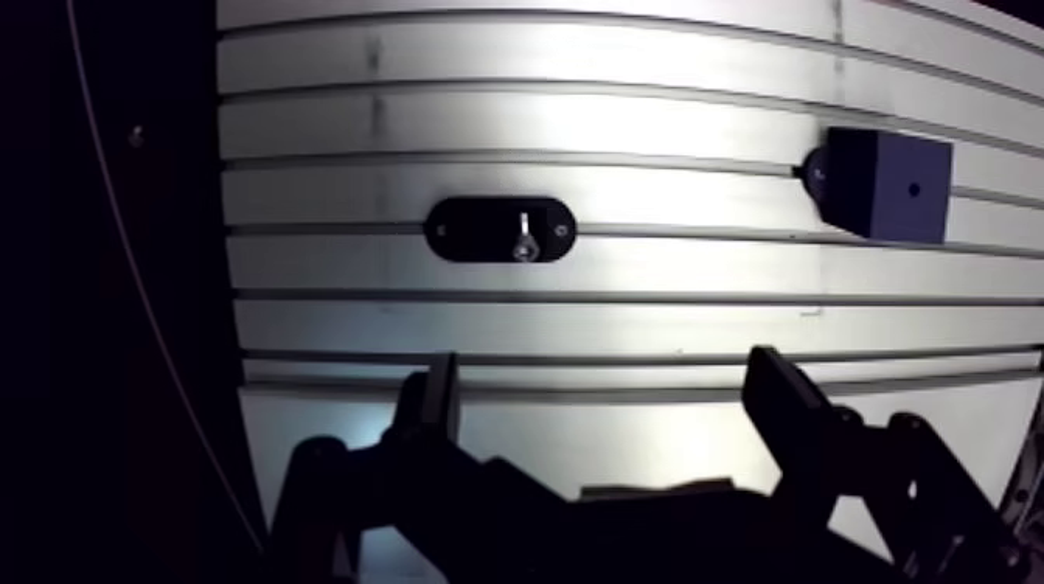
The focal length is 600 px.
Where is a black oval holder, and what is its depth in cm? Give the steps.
Pixel: (465, 230)
Edges: (423, 229), (577, 229)
Size in the image = 577 - 423 = 154 px
Actual size ≈ 10.6 cm
Distance from the camera = focal length * actual size / size in the image = 600 * 10.6 / 154 = 41.3 cm
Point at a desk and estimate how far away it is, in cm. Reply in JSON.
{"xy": [622, 326], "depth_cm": 43.8}
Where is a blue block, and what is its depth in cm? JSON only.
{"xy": [870, 176], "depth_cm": 33.7}
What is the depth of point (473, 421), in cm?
44.7
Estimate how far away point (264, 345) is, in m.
0.445
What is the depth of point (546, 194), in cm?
41.1
